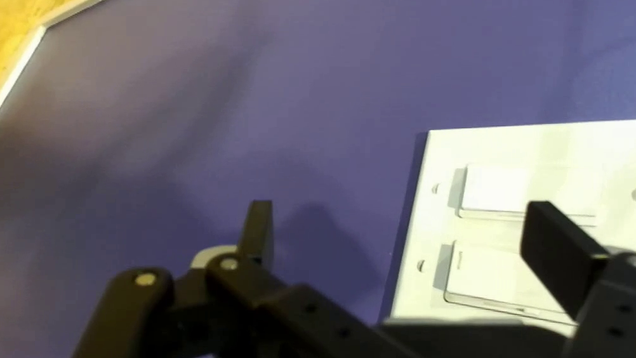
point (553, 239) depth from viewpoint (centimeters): 14.1
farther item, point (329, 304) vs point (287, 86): point (287, 86)
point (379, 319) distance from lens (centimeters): 26.3
